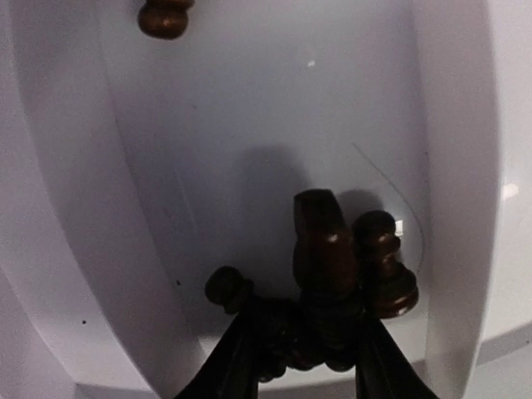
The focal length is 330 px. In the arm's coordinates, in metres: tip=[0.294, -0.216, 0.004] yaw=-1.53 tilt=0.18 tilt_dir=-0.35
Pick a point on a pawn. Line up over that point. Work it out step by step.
Pawn: pixel (390, 292)
Spot straight below the gripper: (306, 329)
Gap right in the image: about 0.021 m
Gap up in the image: about 0.022 m
Image right, in the arm's axes = (cos(yaw), sin(yaw)) = (cos(-1.53), sin(-1.53)) = (0.041, -0.999)
Image up, in the arm's axes = (-sin(yaw), cos(yaw)) = (0.999, 0.041)
Move = gap right * image right + gap up * image up = 0.021 * (0.041, -0.999) + 0.022 * (0.999, 0.041) = (0.023, -0.020) m
New position = tip + move = (0.294, -0.216) + (0.023, -0.020) = (0.317, -0.236) m
Length of the move = sqrt(0.023^2 + (-0.020)^2) = 0.030 m
Already lined up (within 0.02 m)? 0.030 >= 0.02, so no
